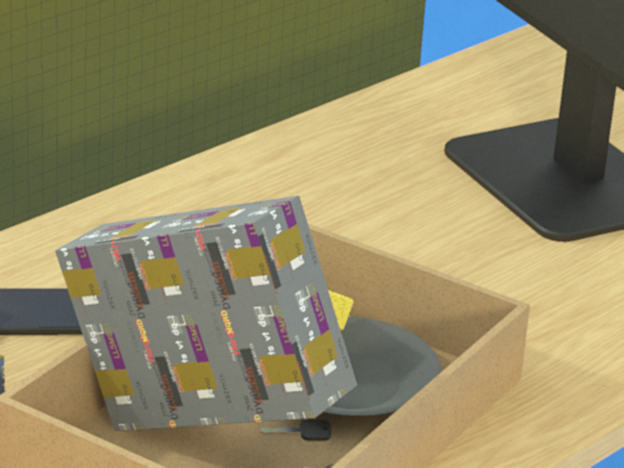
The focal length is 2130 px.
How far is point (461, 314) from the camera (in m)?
1.825
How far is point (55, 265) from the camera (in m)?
1.950
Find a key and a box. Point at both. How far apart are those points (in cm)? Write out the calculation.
Key: pixel (304, 430), depth ≈ 173.0 cm
Box: pixel (208, 317), depth ≈ 161.8 cm
Offset in the image plane ≈ 12.1 cm
Depth offset = 173.0 - 161.8 = 11.2 cm
Total distance = √(offset in the image plane² + depth offset²) = √(12.1² + 11.2²) = 16.5 cm
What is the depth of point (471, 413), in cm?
175.4
